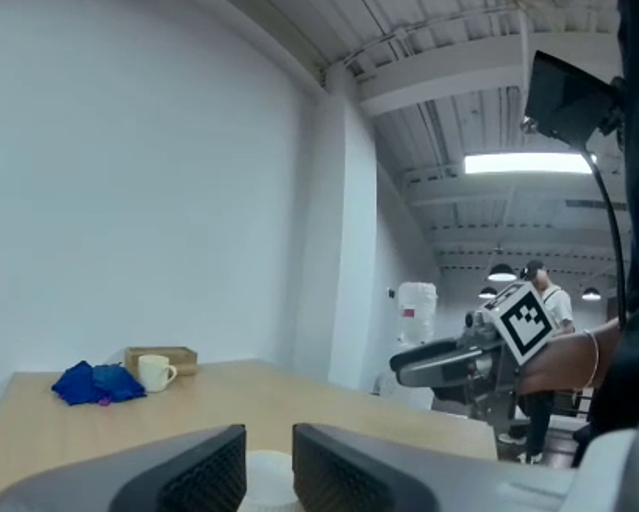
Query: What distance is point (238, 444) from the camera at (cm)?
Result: About 7.6 centimetres
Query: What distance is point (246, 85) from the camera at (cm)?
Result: About 115.8 centimetres
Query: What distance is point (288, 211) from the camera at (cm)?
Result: About 136.6 centimetres
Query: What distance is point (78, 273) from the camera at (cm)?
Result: About 48.5 centimetres
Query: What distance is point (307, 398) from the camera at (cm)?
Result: About 63.5 centimetres
